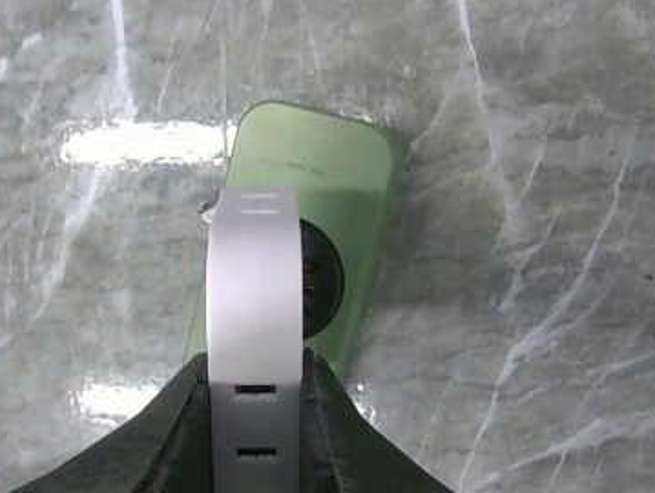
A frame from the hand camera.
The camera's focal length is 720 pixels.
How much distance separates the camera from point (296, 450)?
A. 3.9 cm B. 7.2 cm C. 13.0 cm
C
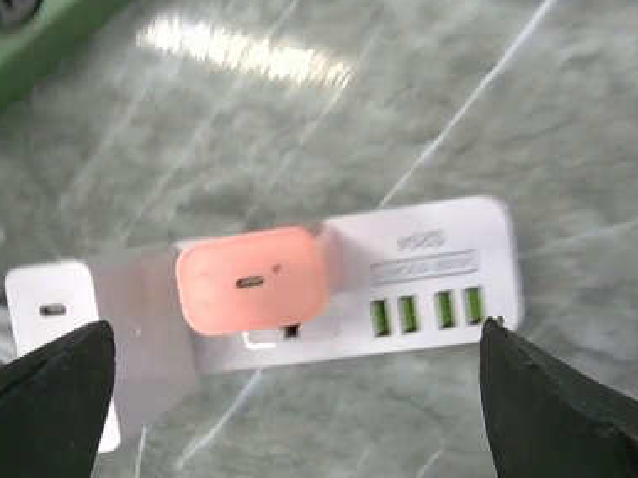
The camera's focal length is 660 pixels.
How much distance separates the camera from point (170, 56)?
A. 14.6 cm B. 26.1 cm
B
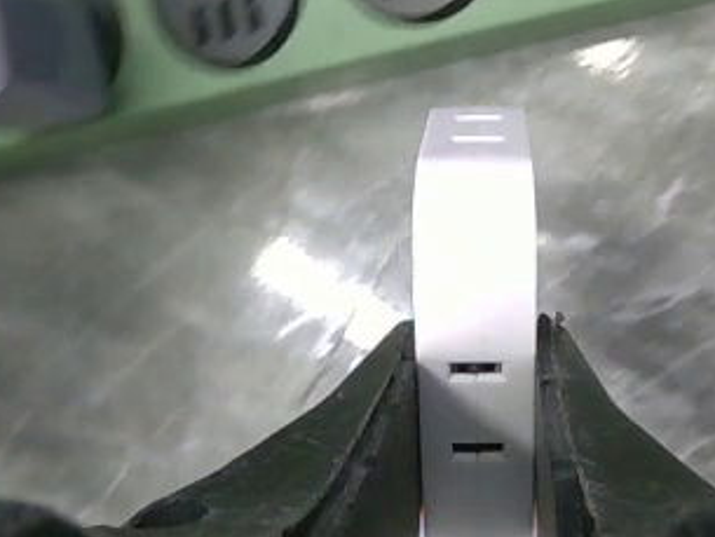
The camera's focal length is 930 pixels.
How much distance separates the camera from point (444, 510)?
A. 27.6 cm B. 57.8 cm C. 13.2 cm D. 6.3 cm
C
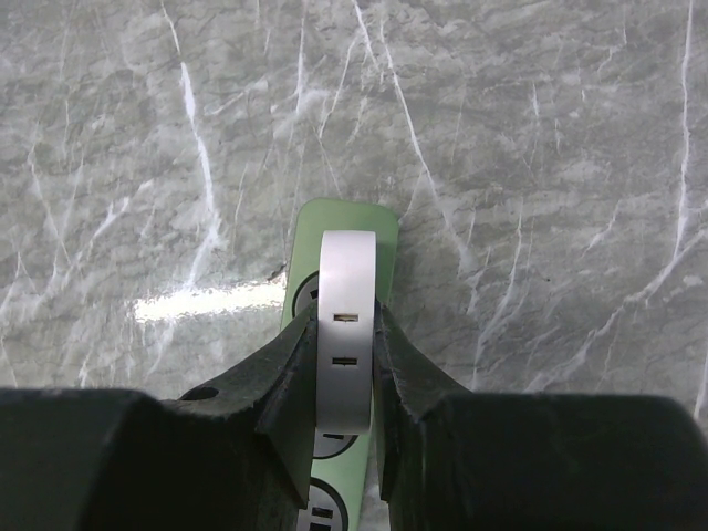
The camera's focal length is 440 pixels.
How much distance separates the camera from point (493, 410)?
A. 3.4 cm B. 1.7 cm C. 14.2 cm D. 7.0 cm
A
